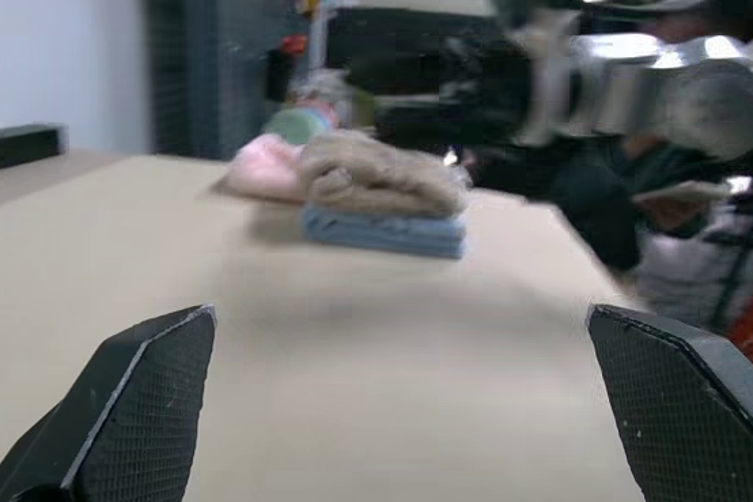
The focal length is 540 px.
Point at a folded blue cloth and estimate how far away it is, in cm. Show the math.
Position in the image: (388, 233)
Edges: (304, 227), (464, 238)
Size in the image = √((464 − 304)² + (238 − 227)²) = 160 px
Real size ≈ 14.6 cm
Distance = focal length × real size ÷ size in the image = 540 × 14.6 ÷ 160 = 49.3 cm
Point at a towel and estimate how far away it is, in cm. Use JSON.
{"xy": [379, 176], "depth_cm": 47.2}
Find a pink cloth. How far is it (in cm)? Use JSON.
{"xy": [264, 168], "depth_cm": 61.5}
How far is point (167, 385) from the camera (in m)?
0.080
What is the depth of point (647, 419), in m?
0.080
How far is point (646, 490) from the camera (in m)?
0.081
